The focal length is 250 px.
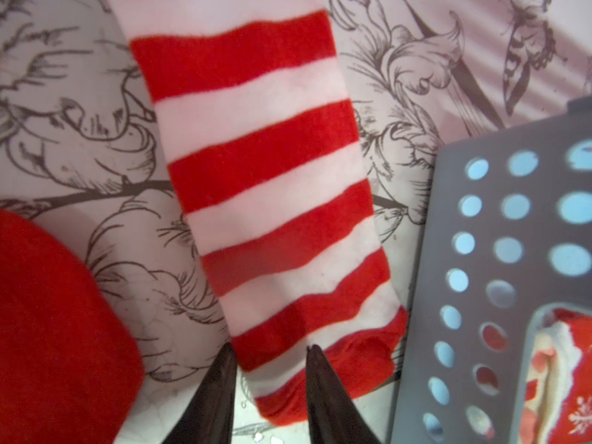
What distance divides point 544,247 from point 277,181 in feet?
0.278

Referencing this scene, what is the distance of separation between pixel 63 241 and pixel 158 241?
27 millimetres

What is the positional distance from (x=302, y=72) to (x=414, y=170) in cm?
7.3

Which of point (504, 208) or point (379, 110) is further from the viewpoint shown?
point (379, 110)

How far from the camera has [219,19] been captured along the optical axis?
2.86 inches

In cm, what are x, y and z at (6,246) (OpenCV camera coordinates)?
(-7.8, 0.6, 6.0)

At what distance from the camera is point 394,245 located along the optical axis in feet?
0.412

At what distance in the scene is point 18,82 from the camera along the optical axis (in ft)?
0.206

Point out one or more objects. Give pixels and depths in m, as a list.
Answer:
- red-white striped sock (266, 184): 0.083 m
- plain red sock (6, 308): 0.061 m

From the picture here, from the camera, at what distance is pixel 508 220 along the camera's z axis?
0.094 m

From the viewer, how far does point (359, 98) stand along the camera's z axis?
0.111 m

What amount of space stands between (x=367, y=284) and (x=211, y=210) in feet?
0.230

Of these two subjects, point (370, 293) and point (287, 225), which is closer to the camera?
point (287, 225)

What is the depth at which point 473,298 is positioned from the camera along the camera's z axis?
0.101 metres

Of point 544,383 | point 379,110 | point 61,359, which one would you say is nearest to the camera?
point 61,359

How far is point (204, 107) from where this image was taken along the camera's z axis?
73 mm

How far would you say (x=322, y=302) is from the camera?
0.320 ft

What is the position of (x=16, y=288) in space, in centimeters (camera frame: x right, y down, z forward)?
(-7.7, 1.7, 6.1)
